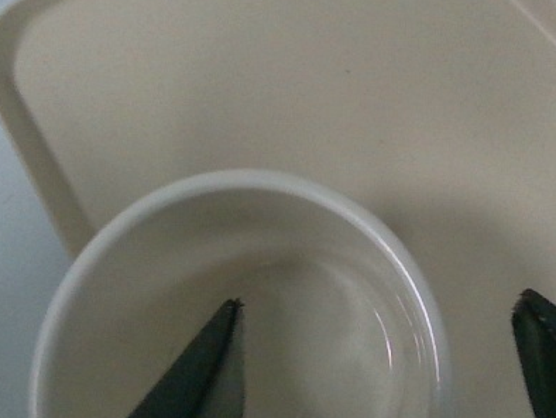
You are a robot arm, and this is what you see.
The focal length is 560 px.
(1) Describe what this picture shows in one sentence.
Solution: A round, pale, open container sits on a beige tray with a raised rim, with dark gripper fingertips reaching in at the bottom and right edges.
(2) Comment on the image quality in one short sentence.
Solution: The image is soft and somewhat blurry, with dim, muted lighting.
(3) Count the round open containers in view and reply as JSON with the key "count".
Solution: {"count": 1}
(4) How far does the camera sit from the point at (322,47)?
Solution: About 240 mm from the camera.
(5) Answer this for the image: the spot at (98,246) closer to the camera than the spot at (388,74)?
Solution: Yes.
